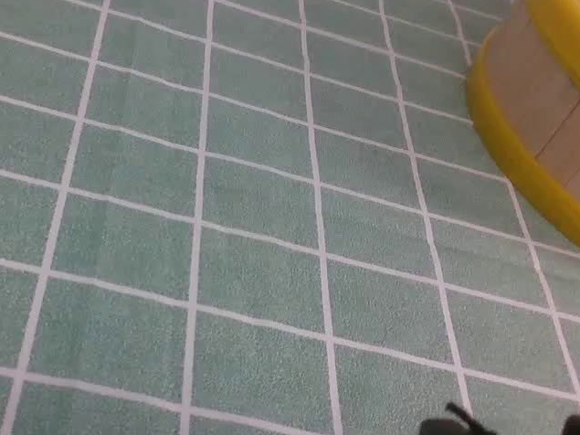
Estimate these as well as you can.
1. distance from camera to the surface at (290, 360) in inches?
Somewhere near 10.3 in.
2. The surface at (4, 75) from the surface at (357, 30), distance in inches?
I'd say 7.9 in.
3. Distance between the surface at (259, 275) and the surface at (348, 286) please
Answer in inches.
Looks like 1.4 in.
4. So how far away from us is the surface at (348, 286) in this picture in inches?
I'd say 11.7 in.
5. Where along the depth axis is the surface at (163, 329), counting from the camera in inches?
I'd say 9.8 in.
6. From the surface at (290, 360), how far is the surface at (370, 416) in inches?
Approximately 1.2 in.
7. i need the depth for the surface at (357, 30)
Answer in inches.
It's 17.3 in away.
